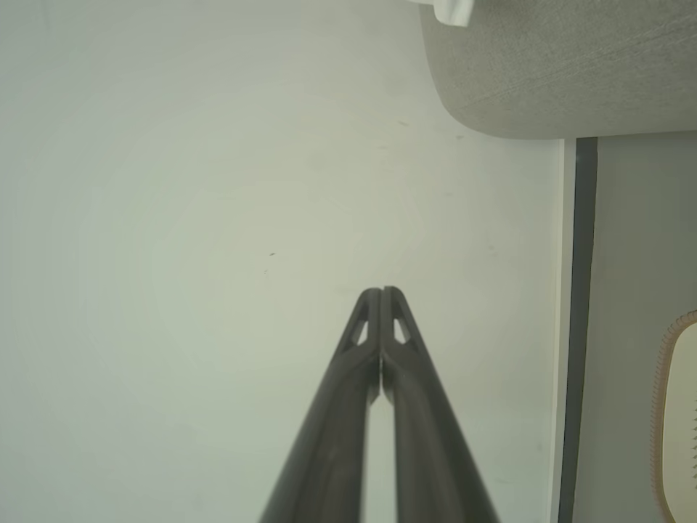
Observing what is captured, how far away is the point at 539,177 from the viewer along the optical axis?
576mm

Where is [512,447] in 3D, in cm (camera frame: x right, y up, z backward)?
(33.3, -38.0, -65.4)

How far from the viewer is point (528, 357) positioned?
0.626 meters

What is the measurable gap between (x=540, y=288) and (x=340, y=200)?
0.390m

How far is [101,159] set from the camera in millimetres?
573

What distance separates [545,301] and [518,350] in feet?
0.348

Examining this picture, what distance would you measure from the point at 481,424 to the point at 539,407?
122mm

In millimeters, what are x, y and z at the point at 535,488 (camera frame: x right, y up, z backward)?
(397, -486, -668)

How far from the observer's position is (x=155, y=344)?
2.044 feet

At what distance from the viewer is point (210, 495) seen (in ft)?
2.206

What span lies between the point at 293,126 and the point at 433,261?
30.8 cm

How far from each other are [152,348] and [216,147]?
0.349 metres

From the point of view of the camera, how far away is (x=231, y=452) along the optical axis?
2.164 ft

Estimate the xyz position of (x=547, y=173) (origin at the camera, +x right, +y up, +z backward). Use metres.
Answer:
(0.339, 0.152, -0.575)

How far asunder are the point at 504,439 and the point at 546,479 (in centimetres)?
14.9

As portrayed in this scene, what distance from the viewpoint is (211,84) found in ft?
1.813

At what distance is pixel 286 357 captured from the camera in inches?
24.84

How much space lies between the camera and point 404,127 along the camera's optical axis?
567 mm
